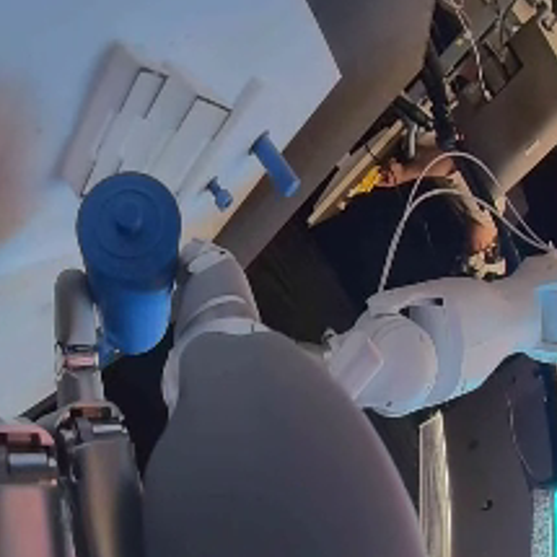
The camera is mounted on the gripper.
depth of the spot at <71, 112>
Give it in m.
0.115 meters, roughly.
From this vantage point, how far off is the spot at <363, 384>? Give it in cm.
The camera is 34.9 centimeters from the spot at <363, 384>.
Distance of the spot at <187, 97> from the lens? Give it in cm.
14.3 centimeters.
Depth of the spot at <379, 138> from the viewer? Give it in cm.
Close to 167.4 centimeters.
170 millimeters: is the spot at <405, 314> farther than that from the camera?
Yes.
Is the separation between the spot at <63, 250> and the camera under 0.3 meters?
Yes.
